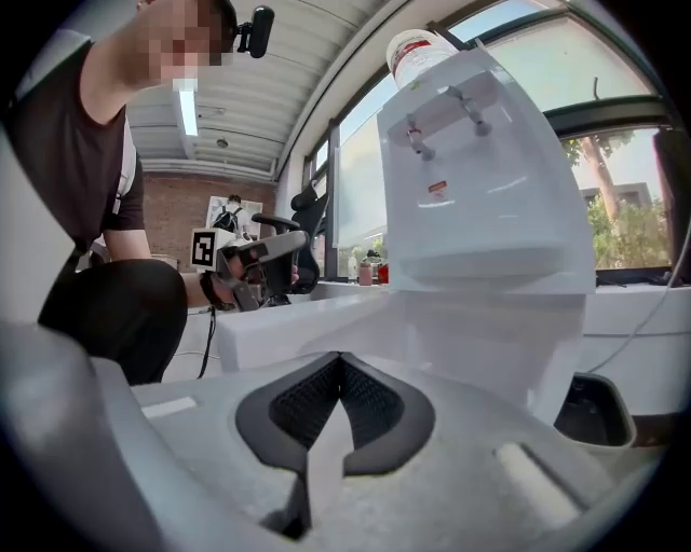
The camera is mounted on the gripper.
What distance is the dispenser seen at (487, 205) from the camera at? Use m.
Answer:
about 0.171 m
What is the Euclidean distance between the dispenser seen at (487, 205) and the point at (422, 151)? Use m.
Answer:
about 0.156 m
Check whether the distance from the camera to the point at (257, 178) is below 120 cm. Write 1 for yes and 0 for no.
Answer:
0
